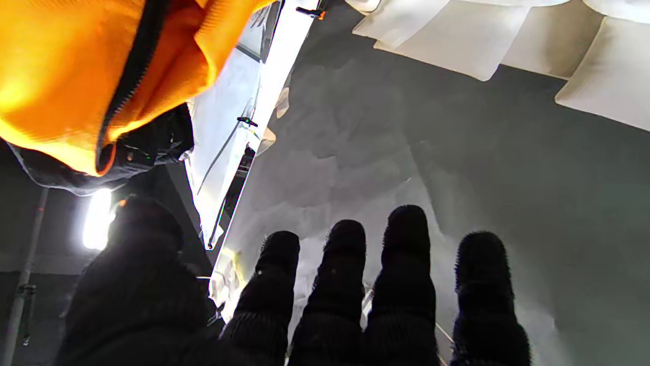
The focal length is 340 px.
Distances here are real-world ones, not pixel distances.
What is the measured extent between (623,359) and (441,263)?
0.269 m

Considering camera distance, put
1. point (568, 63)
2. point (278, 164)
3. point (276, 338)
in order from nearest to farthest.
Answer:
point (276, 338), point (568, 63), point (278, 164)

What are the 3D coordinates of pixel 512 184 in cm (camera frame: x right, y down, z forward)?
(31.5, 0.3, 57.9)

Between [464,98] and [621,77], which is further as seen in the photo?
[464,98]

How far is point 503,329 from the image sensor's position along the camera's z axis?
101 mm

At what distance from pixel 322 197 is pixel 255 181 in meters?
0.372

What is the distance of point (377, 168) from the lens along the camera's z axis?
0.776m

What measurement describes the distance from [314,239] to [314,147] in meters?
0.256

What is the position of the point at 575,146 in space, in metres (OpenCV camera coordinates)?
(0.391, -0.057, 0.537)

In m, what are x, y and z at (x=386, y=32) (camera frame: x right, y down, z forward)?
(0.155, -0.377, 0.853)

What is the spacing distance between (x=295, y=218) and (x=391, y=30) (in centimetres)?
55.7

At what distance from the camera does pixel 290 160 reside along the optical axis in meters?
1.036

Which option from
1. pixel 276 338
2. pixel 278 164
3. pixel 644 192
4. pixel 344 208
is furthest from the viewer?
pixel 278 164

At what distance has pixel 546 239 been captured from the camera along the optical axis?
20.82 inches

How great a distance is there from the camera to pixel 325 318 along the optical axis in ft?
0.338

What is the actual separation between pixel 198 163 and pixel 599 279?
70.76 inches

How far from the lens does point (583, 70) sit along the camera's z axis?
1.818ft

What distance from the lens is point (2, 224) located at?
3.005m

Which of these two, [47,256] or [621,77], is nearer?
[621,77]

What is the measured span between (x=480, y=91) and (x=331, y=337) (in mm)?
670

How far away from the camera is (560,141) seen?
1.809 ft

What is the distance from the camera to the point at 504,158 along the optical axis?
596mm

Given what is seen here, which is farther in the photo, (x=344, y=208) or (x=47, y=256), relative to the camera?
(x=47, y=256)
